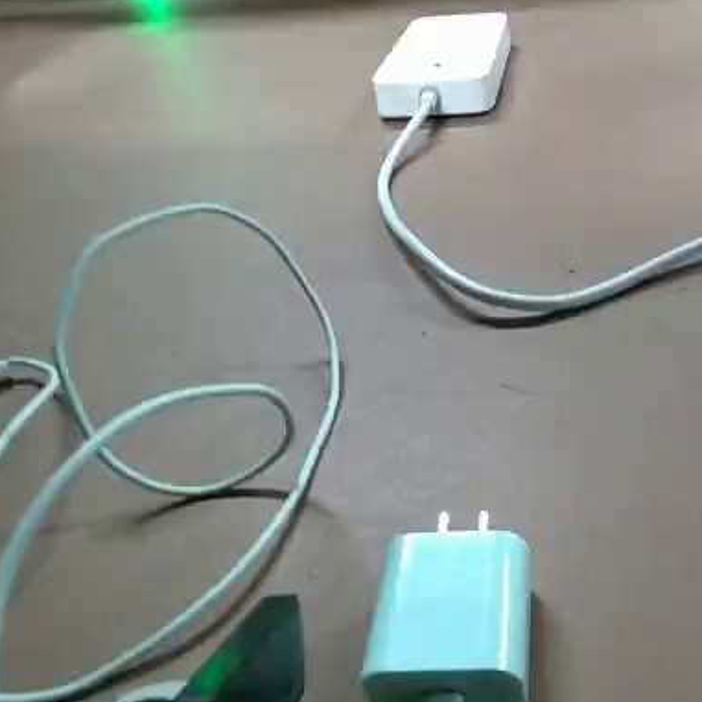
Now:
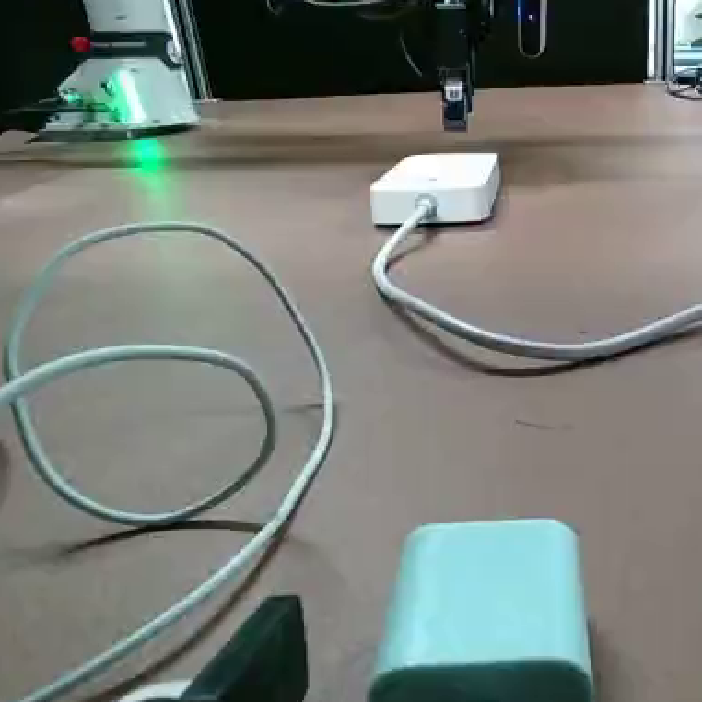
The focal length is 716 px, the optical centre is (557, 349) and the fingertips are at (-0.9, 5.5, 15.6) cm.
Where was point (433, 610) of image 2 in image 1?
[406, 622]
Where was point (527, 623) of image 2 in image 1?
[477, 637]
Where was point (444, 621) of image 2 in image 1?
[414, 632]
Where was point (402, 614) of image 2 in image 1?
[382, 621]
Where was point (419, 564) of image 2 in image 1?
[396, 576]
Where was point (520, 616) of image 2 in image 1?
[472, 630]
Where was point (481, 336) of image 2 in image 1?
[472, 288]
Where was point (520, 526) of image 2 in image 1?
[481, 538]
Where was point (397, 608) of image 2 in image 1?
[378, 615]
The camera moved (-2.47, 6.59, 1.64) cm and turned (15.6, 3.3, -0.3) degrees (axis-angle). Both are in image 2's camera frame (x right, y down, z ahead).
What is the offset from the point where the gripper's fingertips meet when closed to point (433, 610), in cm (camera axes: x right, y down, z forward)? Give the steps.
Same point in image 1: (406, 622)
Lens distortion: small
Without the rotation = (406, 622) rotated by (-15.6, -3.3, 0.3) degrees = (331, 884)
Parallax in y = 884 − 610 = 274 px
Pixels from centre = 884 − 349 = 535 px
Depth = (focal length × move down − pixels from centre × move ahead) ÷ parallax = (716 × 6.59 − 535 × 1.64) ÷ 274 = (4718.44 − 877.4) ÷ 274 = 3841.04 ÷ 274 = 14.0 cm
Right of the camera = (x − centre x) × depth ÷ focal length = (433 − 557) × 14.0 ÷ 716 = -2.4 cm
Down from the camera = (y − centre y) × depth ÷ focal length = (610 − 349) × 14.0 ÷ 716 = 5.1 cm
Offset = (right, down, depth) − fingertips = (-2.4, 5.1, 14.0) − (-0.9, 5.5, 15.6) = (-1.5, -0.4, -1.6) cm
Between the fingers? yes
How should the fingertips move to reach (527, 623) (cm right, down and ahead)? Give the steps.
Same point in image 1: (477, 637)
Lens distortion: small
Without the rotation = (477, 637) rotated by (-15.6, -3.3, 0.3) degrees = (415, 902)
Parallax in y = 902 − 623 = 279 px
Pixels from centre = 902 − 349 = 553 px
Depth = (focal length × move down − pixels from centre × move ahead) ÷ parallax = (716 × 6.59 − 553 × 1.64) ÷ 279 = (4718.44 − 906.92) ÷ 279 = 3811.52 ÷ 279 = 13.7 cm
Right of the camera = (x − centre x) × depth ÷ focal length = (527 − 557) × 13.7 ÷ 716 = -0.6 cm
Down from the camera = (y − centre y) × depth ÷ focal length = (623 − 349) × 13.7 ÷ 716 = 5.2 cm
Offset = (right, down, depth) − fingertips = (-0.6, 5.2, 13.7) − (-0.9, 5.5, 15.6) = (0.3, -0.3, -1.9) cm
Between the fingers? yes
